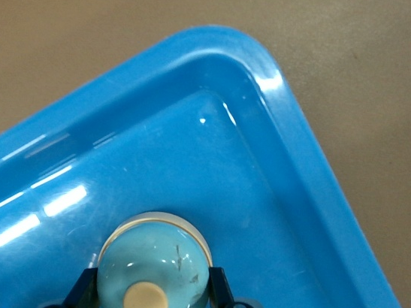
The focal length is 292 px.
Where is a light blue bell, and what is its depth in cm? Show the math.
Position in the image: (152, 286)
Edge pixels: (97, 270), (206, 282)
Apparent size = sqrt((206 - 97)^2 + (282 - 270)^2) = 110 px
Physical size ≈ 5.3 cm
Depth = focal length * physical size / apparent size = 292 * 5.3 / 110 = 14.1 cm
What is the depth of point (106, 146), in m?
0.168
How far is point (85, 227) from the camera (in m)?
0.174
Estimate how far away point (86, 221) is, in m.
0.174
